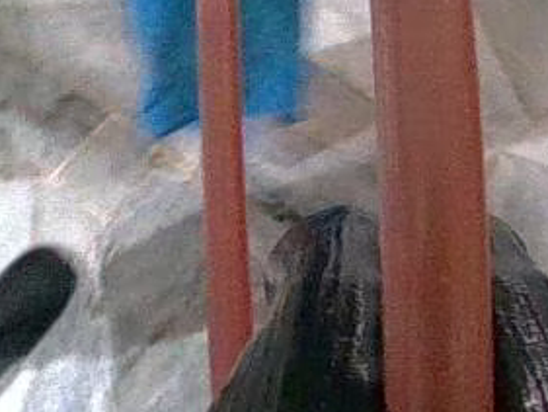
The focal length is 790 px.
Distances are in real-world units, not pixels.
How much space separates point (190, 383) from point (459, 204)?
68.8cm

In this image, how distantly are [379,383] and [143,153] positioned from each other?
2.434 feet

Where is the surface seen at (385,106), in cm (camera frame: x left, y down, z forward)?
(-1.0, -0.9, 6.7)

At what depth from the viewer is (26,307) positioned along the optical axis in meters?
0.721

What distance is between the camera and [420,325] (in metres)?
0.062

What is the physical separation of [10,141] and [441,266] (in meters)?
0.800

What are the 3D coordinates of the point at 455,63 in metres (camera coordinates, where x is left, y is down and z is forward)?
(-0.015, -0.012, 0.066)

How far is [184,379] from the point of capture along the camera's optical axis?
0.728m

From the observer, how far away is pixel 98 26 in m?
0.835

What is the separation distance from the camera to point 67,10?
846 millimetres

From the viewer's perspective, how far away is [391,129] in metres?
0.066

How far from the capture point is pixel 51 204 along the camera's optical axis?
78.8cm

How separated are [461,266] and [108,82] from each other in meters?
0.785

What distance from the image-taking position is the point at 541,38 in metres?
0.807

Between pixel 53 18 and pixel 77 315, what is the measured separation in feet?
1.028

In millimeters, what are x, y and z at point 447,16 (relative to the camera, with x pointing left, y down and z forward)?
(-15, -16, 67)

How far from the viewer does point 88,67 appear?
822mm
